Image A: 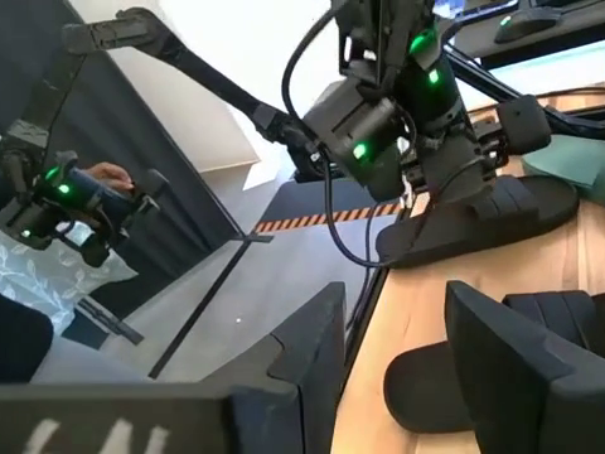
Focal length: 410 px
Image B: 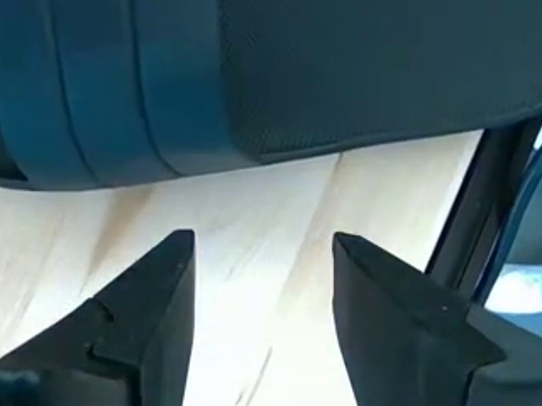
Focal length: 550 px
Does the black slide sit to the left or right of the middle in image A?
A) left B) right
B)
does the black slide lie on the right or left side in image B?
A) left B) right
A)
